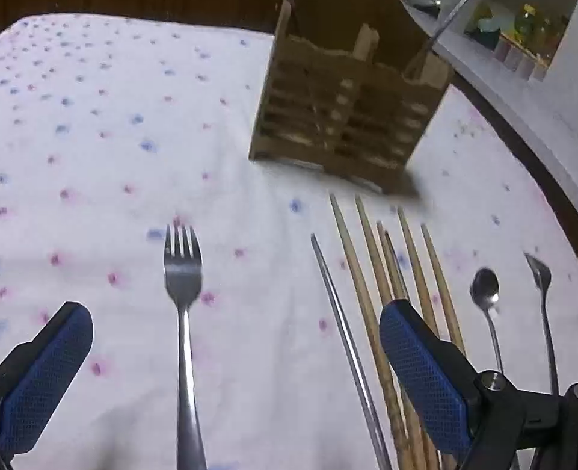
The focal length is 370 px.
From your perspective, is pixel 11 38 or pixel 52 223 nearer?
pixel 52 223

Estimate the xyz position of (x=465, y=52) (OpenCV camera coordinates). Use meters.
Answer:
(0.476, -0.450, 0.801)

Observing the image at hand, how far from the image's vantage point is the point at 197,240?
24.3cm

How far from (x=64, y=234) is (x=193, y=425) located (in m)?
0.144

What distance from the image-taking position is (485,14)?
43.18 inches

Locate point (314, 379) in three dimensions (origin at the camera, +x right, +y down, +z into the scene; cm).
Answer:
(1.7, 8.4, 20.5)

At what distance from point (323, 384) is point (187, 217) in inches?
5.70

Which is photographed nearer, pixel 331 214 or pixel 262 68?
pixel 331 214

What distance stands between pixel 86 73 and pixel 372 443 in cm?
43.1

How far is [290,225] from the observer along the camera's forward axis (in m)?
0.279

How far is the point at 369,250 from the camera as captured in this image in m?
0.288

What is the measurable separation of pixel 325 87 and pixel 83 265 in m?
0.216

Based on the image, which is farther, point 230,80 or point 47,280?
point 230,80

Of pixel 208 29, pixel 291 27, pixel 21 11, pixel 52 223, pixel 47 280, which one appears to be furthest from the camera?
pixel 21 11

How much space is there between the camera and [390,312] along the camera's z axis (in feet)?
0.368

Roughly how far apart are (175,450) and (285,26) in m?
0.274

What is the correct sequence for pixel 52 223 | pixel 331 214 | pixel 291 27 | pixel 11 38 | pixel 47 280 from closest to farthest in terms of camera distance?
pixel 47 280, pixel 52 223, pixel 291 27, pixel 331 214, pixel 11 38

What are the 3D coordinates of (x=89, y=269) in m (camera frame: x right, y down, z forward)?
(-0.119, 0.023, 0.201)

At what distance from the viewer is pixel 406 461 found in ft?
0.600

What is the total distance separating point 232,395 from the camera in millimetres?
184

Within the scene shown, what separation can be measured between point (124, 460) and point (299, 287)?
0.495 feet

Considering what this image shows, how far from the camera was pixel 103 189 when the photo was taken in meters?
0.243

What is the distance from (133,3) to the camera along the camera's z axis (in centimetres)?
98.3
